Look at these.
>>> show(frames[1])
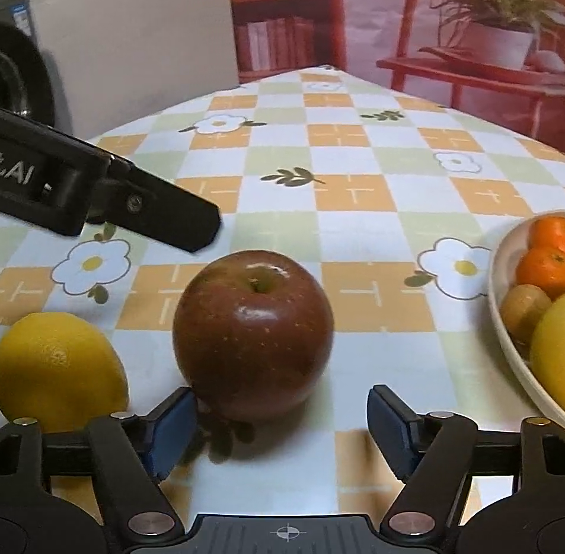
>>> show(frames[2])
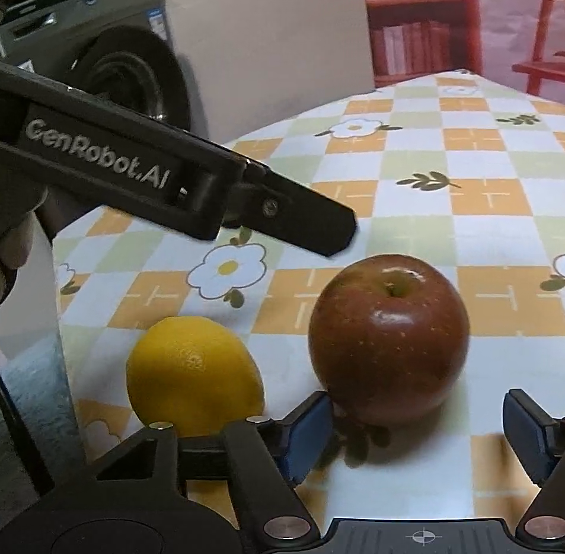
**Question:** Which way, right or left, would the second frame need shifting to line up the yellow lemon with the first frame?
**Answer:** left

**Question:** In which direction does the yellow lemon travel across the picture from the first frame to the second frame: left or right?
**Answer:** right

